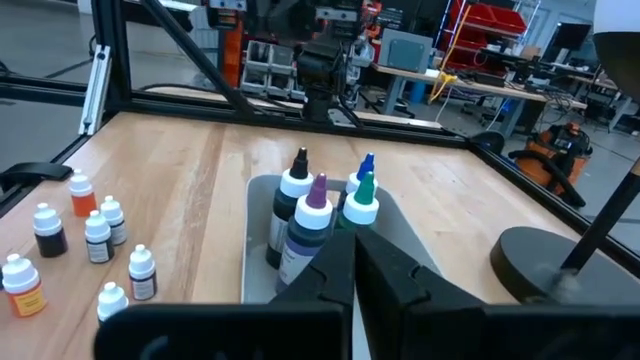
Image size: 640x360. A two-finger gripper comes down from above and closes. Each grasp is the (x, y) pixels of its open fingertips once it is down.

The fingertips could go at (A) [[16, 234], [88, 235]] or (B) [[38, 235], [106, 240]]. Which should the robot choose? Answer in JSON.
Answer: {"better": "A", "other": "blocked"}

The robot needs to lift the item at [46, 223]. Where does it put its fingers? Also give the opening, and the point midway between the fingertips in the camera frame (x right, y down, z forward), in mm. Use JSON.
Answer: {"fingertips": [[21, 233], [81, 242]], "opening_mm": 49, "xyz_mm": [-228, 47, 272]}

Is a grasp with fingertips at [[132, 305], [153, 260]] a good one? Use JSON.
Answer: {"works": true}

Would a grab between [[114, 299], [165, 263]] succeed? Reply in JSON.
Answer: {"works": true}

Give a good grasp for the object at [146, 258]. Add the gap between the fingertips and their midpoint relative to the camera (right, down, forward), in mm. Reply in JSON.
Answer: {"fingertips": [[114, 293], [169, 269]], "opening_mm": 41, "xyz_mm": [-140, 78, 254]}

